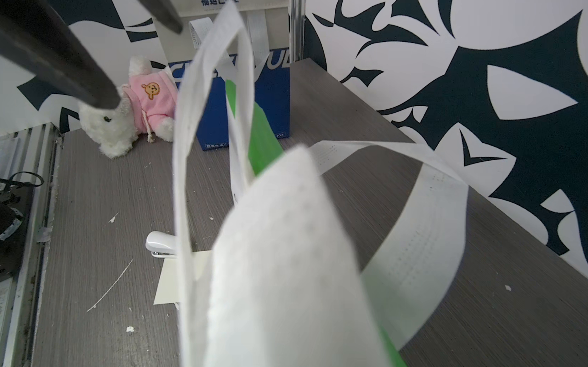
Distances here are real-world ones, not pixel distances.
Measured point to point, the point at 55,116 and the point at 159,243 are 52.4 centimetres apart.
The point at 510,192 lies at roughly 41.0 centimetres from the camera.
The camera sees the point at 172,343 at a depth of 29.7 centimetres.
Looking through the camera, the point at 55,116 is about 57.6 centimetres away.
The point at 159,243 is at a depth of 34.3 centimetres.
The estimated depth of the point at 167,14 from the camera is 8.5 centimetres.
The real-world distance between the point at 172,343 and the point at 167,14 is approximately 34.4 centimetres.
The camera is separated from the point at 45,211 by 42.3 centimetres.
